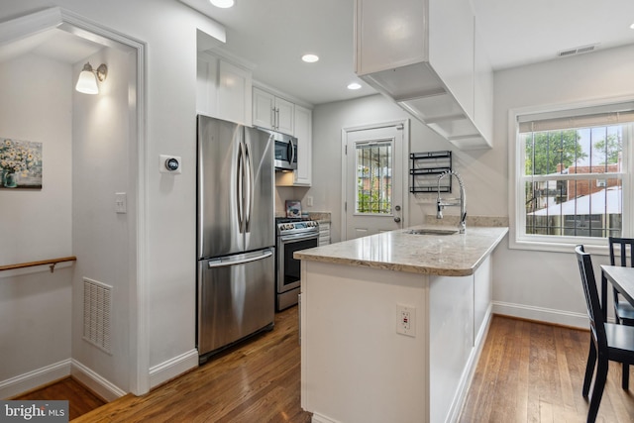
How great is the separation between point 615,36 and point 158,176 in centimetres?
373

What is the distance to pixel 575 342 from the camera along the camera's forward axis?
109 inches

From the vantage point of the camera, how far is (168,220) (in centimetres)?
215

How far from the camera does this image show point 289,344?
275 cm

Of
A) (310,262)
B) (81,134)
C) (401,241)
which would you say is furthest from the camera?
(81,134)

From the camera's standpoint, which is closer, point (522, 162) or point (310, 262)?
point (310, 262)

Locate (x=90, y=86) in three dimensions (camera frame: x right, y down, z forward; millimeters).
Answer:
(-1499, -827, 2160)

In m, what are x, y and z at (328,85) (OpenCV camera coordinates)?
(0.13, -1.46, 3.78)

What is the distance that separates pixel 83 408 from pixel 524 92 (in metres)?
4.58

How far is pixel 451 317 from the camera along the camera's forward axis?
1626 mm

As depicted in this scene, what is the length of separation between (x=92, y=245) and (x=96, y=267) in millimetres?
175

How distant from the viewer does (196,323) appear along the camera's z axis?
2365 mm

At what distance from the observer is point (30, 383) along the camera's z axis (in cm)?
246

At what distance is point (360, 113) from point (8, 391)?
13.8 feet

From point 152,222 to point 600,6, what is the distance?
3.37 m

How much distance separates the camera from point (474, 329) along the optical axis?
2348mm

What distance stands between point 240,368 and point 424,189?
8.67 ft

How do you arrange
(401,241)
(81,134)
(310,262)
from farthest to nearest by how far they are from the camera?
1. (81,134)
2. (401,241)
3. (310,262)

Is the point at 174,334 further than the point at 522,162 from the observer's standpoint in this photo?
No

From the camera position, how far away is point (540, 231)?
3381 millimetres

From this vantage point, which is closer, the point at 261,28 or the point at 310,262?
the point at 310,262

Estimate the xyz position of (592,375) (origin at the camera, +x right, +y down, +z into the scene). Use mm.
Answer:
(1727, 1029, 2041)

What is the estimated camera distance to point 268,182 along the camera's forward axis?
3016 mm
